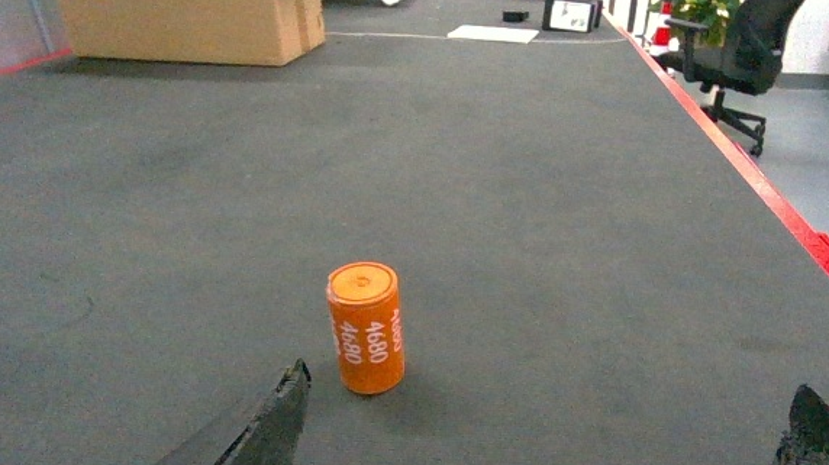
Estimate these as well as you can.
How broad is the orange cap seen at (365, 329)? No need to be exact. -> Maybe 0.04 metres.
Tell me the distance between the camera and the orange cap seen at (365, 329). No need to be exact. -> Maybe 0.37 metres.
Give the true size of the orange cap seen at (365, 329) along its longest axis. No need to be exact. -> I'd guess 0.09 metres.
